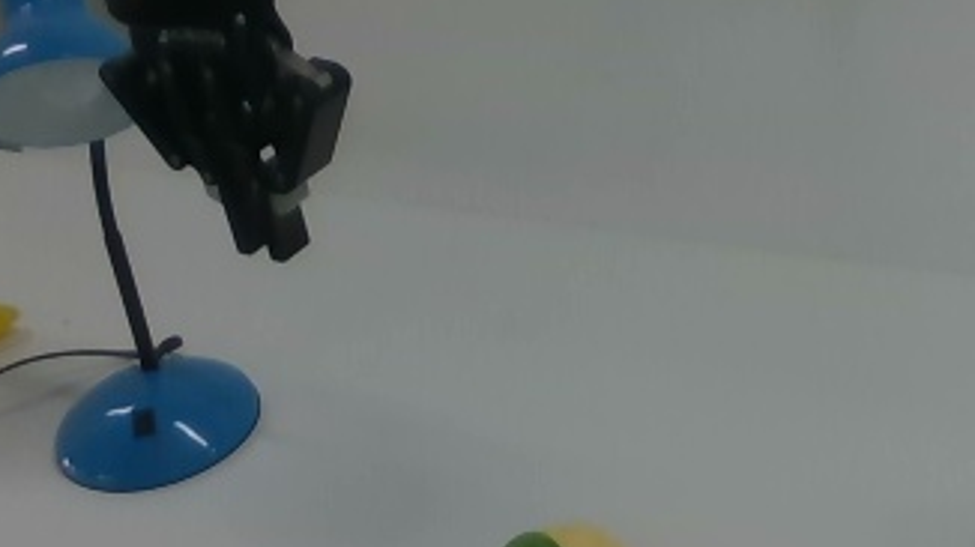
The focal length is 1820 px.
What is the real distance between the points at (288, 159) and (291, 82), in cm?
3.6
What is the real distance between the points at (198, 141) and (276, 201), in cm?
4.3
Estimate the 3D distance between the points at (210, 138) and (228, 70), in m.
0.046
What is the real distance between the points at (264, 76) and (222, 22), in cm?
2.8
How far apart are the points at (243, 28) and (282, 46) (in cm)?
1.9
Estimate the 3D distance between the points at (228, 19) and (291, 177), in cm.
7.5
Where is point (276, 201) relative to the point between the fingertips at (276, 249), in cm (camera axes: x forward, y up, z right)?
-3.0, 2.1, 0.6
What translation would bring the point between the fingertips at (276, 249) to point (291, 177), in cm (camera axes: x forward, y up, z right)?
-5.3, 3.0, 1.7
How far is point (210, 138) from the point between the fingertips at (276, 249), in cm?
6.4
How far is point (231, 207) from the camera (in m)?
0.840
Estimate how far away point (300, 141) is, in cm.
78.8
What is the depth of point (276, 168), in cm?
80.6
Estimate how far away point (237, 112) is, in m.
0.795
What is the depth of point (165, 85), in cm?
80.4
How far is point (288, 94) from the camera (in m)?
0.787
